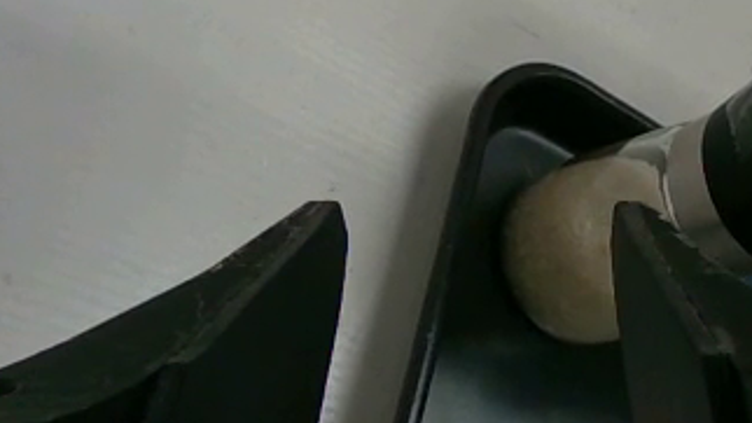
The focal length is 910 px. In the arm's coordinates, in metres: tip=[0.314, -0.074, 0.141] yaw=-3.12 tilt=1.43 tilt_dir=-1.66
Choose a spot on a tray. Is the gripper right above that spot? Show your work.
Tray: pixel (503, 410)
Going straight down, the gripper lands at: (193, 377)
Gap right in the image ≈ 0.100 m
Gap up in the image ≈ 0.003 m
Image right, in the arm's axes = (cos(yaw), sin(yaw)) = (cos(-3.12), sin(-3.12)) = (-1.000, -0.022)
Image up, in the arm's axes = (-sin(yaw), cos(yaw)) = (0.022, -1.000)
Move = gap right × image right + gap up × image up = 0.100 × (-1.000, -0.022) + 0.003 × (0.022, -1.000) = (-0.100, -0.005) m
Target = tip + move = (0.314, -0.074) + (-0.100, -0.005) = (0.214, -0.079) m
Length of the move = √((-0.100)² + (-0.005)²) = 0.100 m
Lined up (within 0.02 m)? 0.100 ≥ 0.02, so no
